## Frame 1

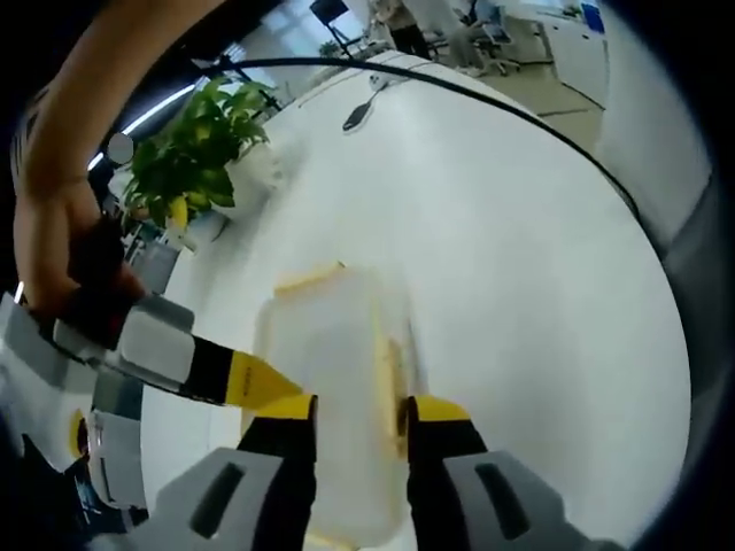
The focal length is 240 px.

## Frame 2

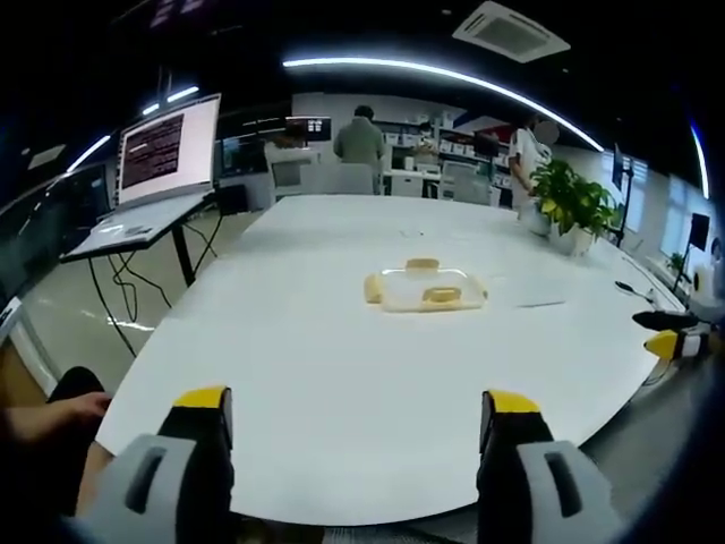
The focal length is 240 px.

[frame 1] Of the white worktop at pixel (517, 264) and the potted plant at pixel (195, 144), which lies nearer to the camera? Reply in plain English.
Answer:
Of the white worktop at pixel (517, 264) and the potted plant at pixel (195, 144), nearest the camera position is the white worktop.
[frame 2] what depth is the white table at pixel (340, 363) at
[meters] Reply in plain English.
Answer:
The estimated depth of the white table at pixel (340, 363) from the camera is 0.255 metres.
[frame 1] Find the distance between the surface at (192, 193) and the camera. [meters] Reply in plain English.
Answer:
Measured from the camera, the surface at (192, 193) is 0.329 metres away.
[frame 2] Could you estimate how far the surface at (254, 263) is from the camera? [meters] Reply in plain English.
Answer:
The distance from the camera to the surface at (254, 263) is 0.467 metres.
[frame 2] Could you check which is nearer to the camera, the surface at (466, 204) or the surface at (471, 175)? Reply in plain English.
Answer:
Comparing how far the surface at (466, 204) and the surface at (471, 175) are from the camera, the nearer is the surface at (466, 204).
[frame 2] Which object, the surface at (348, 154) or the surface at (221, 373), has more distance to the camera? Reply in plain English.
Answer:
Comparing the surface at (221, 373) and the surface at (348, 154), the more distant object is the surface at (348, 154).
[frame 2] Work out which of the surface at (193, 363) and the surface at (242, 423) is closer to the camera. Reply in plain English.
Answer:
Between the surface at (193, 363) and the surface at (242, 423), the lens is nearest to the surface at (242, 423).
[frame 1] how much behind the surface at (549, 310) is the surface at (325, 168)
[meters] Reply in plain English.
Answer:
Behind the surface at (549, 310), at a greater camera distance, sits the surface at (325, 168), by 0.263 metres.
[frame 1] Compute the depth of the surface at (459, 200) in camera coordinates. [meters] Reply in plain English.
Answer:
The camera is separated from the surface at (459, 200) by 0.222 metres.
